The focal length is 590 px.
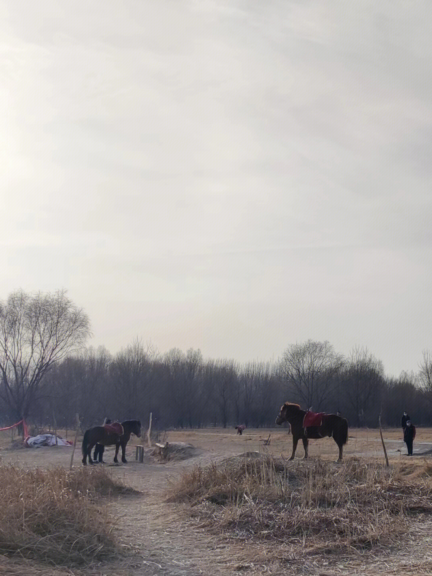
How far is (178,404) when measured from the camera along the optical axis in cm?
6931

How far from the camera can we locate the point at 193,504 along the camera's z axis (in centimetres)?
1048

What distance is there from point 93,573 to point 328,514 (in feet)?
13.4

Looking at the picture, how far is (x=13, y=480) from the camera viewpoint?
28.9 ft

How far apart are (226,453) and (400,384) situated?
60.5 meters

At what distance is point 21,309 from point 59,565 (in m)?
39.7

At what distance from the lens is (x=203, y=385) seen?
248 feet

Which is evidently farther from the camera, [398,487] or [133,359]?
[133,359]

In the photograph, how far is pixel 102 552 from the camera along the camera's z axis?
23.9 ft

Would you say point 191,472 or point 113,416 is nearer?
point 191,472

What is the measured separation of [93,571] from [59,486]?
2760 mm

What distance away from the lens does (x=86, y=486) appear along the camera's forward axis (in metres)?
11.0

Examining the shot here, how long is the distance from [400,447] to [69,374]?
45.4m

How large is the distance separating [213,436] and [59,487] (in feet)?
99.8

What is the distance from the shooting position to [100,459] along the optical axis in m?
19.5

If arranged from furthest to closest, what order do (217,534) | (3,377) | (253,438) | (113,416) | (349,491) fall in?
(113,416)
(3,377)
(253,438)
(349,491)
(217,534)

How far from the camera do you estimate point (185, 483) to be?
11.3 meters

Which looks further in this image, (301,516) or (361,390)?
(361,390)

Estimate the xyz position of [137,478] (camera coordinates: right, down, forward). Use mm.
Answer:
(-2048, 4972, 15406)

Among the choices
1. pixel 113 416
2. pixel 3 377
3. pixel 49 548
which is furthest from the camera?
pixel 113 416

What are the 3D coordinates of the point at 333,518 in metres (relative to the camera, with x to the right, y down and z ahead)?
(1.75, 3.46, 8.85)

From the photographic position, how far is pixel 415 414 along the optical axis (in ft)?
230

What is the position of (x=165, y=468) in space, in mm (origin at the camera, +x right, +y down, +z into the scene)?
(-1596, 5645, 18500)
